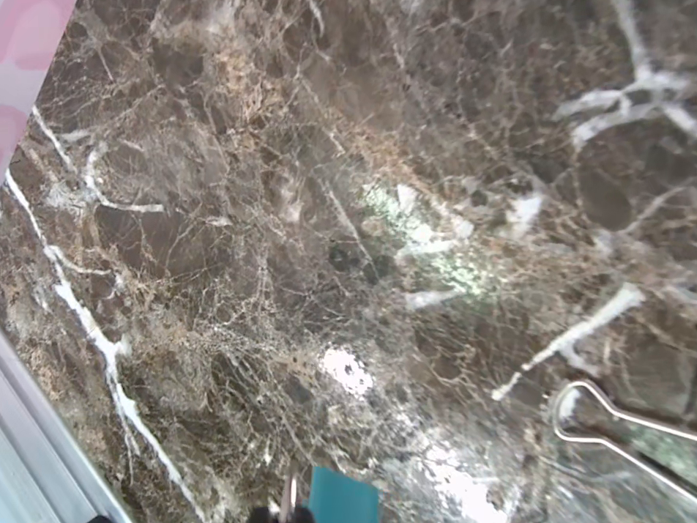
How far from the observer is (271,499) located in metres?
0.22

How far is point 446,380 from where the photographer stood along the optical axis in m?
0.19

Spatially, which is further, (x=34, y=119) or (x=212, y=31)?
(x=34, y=119)

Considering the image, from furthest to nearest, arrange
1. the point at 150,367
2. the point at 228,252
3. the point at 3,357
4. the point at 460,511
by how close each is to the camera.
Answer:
1. the point at 3,357
2. the point at 150,367
3. the point at 228,252
4. the point at 460,511

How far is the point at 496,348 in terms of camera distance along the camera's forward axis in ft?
0.59

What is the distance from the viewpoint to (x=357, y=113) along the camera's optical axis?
0.625 ft

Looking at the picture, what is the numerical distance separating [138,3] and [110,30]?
0.069 ft

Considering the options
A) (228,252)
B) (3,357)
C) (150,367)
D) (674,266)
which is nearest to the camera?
(674,266)

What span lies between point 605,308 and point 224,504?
0.583 ft

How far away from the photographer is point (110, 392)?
24.8 centimetres

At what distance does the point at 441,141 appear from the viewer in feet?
0.59

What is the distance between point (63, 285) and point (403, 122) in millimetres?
200

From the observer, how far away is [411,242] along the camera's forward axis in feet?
0.62

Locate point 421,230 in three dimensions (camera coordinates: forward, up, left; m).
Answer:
(0.186, 0.011, -0.025)

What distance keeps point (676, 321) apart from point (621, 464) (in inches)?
1.80

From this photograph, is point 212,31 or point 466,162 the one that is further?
point 212,31

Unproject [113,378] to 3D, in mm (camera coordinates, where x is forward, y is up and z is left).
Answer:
(247, -58, 125)

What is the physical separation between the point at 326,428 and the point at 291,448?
2.0 centimetres

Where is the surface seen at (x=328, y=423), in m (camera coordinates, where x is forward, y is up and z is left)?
(0.206, -0.063, 0.010)

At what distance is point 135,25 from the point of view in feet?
0.73

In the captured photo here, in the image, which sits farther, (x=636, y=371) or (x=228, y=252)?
(x=228, y=252)

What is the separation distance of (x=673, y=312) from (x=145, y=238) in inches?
8.25

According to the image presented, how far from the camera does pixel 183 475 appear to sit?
0.773ft
